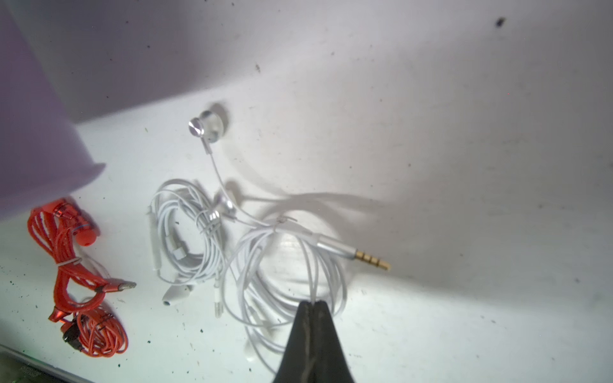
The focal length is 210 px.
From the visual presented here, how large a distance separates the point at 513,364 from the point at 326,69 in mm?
154

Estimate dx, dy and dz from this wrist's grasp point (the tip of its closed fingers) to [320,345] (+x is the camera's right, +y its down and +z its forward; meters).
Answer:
(0.004, -0.004, -0.026)

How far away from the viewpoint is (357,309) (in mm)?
118

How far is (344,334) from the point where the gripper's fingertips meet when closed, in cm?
4.5

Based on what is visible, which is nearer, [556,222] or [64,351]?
[556,222]

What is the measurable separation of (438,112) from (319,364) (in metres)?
0.09

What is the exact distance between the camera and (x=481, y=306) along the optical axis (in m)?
0.10

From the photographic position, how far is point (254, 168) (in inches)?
4.60

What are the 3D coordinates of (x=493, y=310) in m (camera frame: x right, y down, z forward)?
(0.085, 0.051, 0.098)

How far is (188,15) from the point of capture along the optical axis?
0.11m

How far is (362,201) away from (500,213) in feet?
0.18

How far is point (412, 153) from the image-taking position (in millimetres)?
93

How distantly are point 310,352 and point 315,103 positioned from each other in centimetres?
9.1

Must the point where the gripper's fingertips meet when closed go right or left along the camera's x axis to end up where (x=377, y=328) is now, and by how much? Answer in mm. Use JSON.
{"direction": "right", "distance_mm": 38}

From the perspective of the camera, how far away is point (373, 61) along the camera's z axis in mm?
89

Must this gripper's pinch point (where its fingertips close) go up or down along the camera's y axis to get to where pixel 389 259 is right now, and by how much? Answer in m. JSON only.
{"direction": "up", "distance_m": 0.019}

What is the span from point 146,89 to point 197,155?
4.7 cm

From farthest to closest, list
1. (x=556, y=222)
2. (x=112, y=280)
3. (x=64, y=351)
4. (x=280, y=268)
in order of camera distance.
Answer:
(x=64, y=351) → (x=112, y=280) → (x=280, y=268) → (x=556, y=222)

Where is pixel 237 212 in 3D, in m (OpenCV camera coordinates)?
(-0.041, 0.012, 0.127)

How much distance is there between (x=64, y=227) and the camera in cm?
17.6

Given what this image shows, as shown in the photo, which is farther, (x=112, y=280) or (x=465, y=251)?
(x=112, y=280)

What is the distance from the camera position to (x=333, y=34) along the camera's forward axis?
9.1cm

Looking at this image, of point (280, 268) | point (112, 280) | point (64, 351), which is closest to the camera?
point (280, 268)

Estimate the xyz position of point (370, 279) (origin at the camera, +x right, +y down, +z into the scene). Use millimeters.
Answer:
(33, 43, 112)

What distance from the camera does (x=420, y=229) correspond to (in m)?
0.10

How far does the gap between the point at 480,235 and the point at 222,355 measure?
0.18 meters

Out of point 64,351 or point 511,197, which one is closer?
point 511,197
